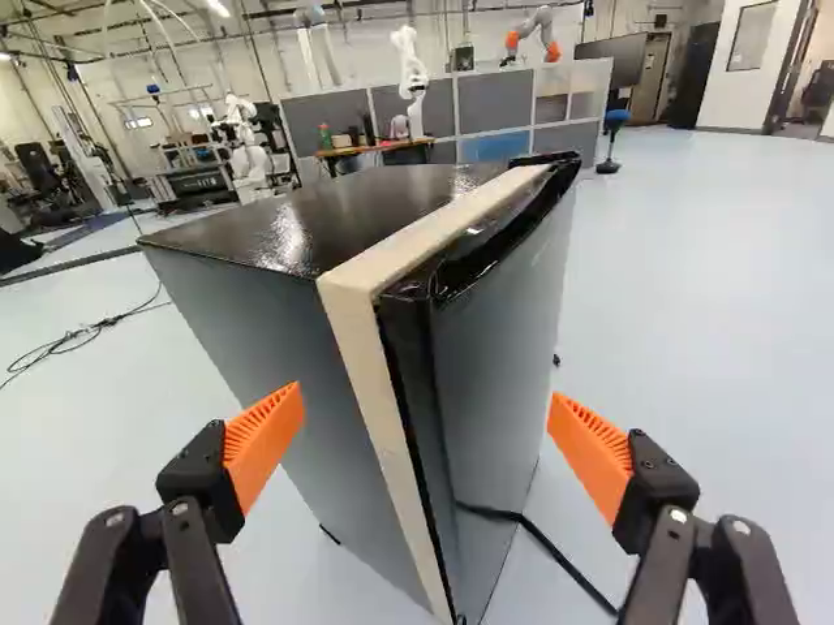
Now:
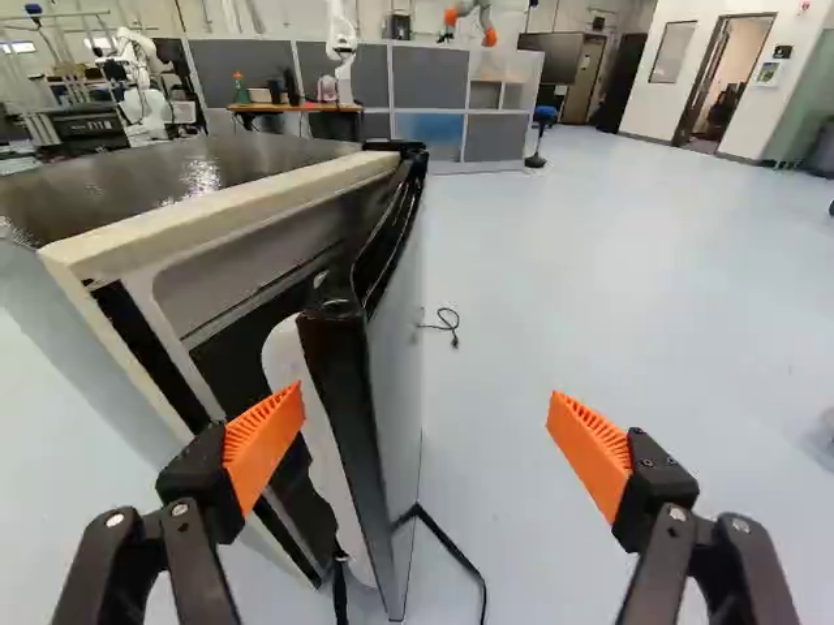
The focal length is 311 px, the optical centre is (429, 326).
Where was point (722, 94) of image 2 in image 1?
[816, 73]
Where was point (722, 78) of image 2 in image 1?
[814, 56]
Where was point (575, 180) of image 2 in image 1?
[657, 182]
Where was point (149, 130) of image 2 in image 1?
[253, 182]
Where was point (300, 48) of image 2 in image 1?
[374, 94]
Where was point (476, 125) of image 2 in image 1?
[542, 139]
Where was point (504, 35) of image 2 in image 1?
[566, 49]
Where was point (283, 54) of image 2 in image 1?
[361, 100]
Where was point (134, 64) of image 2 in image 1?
[242, 125]
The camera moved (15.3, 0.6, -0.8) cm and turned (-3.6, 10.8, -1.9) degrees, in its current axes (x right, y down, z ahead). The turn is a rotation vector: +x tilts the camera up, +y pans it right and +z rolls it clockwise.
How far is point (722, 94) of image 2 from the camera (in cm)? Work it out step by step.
In image 1: (816, 73)
Lens distortion: too large to triangulate
Depth ≈ 548.7 cm
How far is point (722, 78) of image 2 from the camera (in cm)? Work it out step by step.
In image 1: (814, 56)
Lens distortion: too large to triangulate
Depth ≈ 538.7 cm
